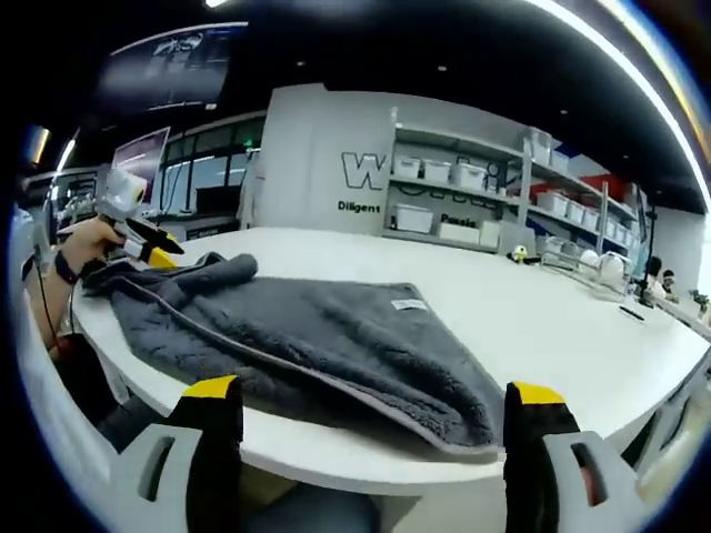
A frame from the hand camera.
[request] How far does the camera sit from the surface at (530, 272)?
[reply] 81.8 centimetres
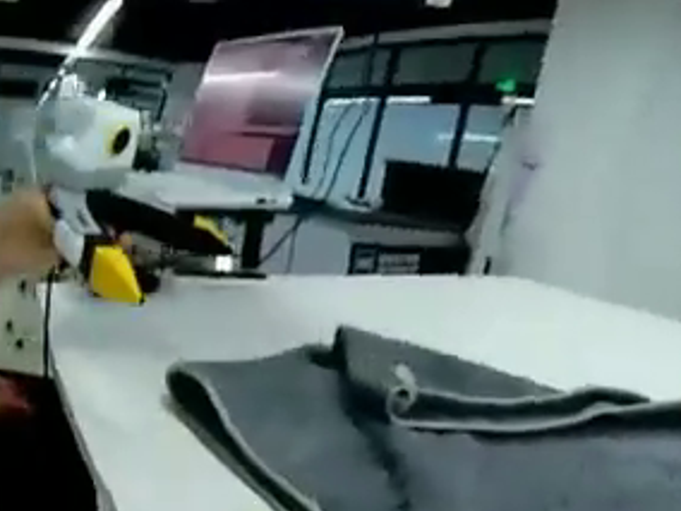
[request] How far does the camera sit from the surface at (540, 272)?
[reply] 288.0 centimetres
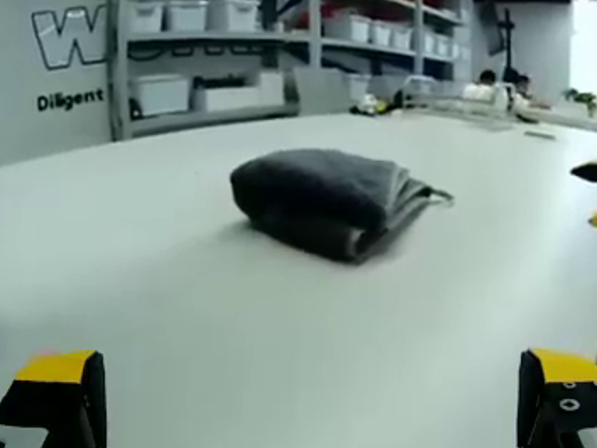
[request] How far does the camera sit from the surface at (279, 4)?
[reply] 295.1 centimetres
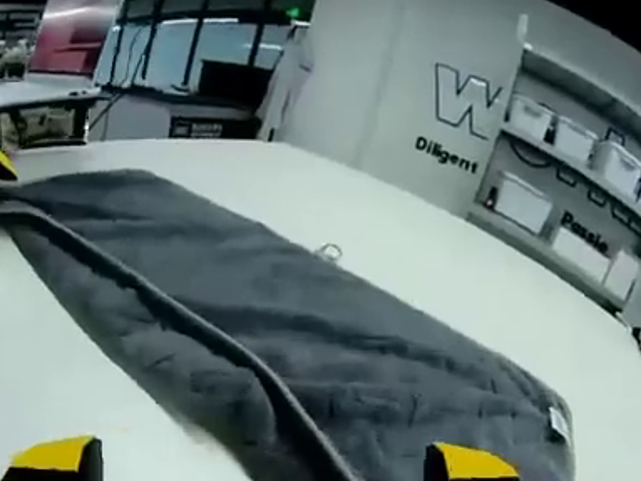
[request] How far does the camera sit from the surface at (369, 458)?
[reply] 17.8 centimetres
